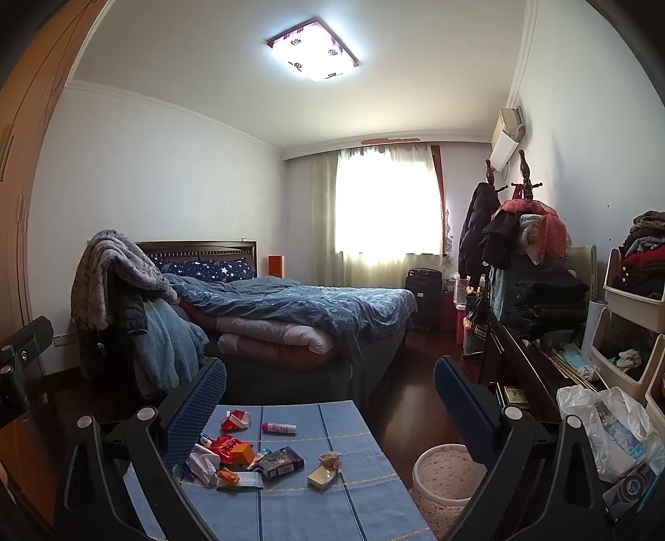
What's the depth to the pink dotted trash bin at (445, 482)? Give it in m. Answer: 0.553 m, roughly.
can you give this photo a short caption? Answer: robot grippers over a cluttered table in a bedroom
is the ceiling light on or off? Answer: the ceiling light is on.
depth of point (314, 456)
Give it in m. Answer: Point (314, 456) sits about 0.476 m away.
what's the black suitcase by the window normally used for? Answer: carrying belongings when travelling
